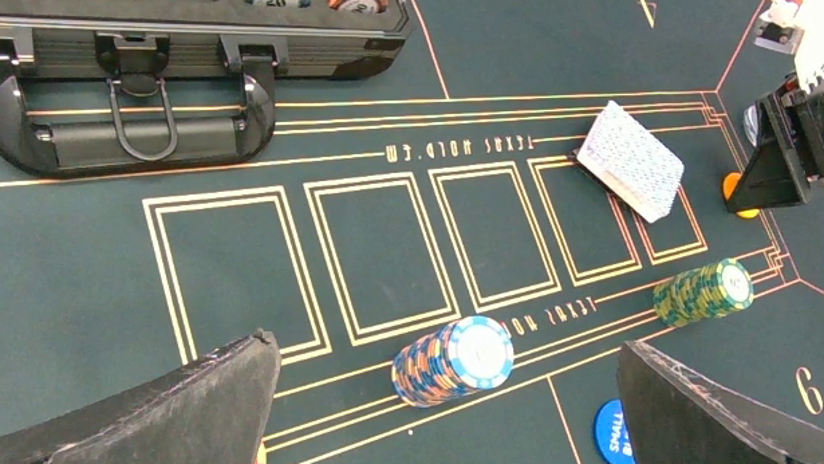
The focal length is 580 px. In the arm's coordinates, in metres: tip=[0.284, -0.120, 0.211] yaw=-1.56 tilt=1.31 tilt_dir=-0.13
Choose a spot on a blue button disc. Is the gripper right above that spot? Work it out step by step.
Blue button disc: pixel (611, 435)
Where the gripper would land: (280, 436)
Offset right in the picture ≈ 0.228 m
Offset up in the picture ≈ 0.018 m
Picture right, in the arm's axes = (cos(yaw), sin(yaw)) = (cos(-1.56), sin(-1.56)) = (0.011, -1.000)
Picture up, in the arm's axes = (-sin(yaw), cos(yaw)) = (1.000, 0.011)
Move = offset right × picture right + offset up × picture up = 0.228 × (0.011, -1.000) + 0.018 × (1.000, 0.011) = (0.021, -0.228) m
Target = tip + move = (0.284, -0.120) + (0.021, -0.228) = (0.305, -0.348) m
Length of the move = √(0.021² + (-0.228)²) = 0.229 m
Lined up (within 0.02 m)? 0.229 ≥ 0.02, so no
